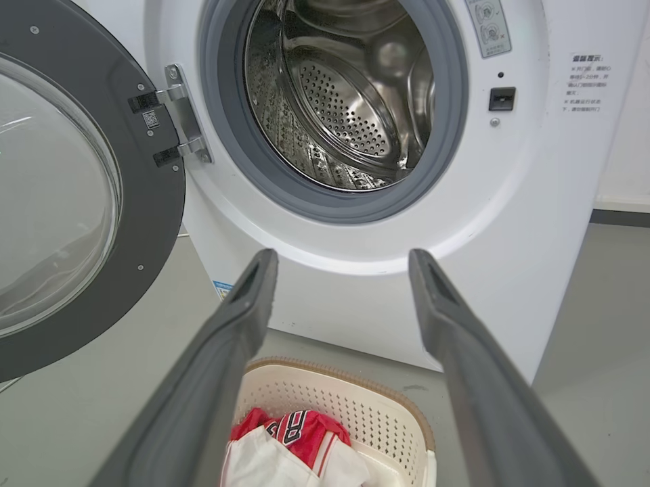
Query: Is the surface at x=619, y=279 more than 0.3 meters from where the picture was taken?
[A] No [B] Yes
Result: [B]
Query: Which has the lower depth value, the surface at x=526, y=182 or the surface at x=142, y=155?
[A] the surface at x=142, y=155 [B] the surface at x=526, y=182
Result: [B]
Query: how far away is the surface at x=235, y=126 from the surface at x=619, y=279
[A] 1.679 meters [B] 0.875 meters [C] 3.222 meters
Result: [B]
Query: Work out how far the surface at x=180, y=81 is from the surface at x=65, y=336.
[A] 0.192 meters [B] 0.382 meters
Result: [B]
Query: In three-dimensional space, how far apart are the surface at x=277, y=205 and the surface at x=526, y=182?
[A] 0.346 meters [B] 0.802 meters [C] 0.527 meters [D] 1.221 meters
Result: [A]
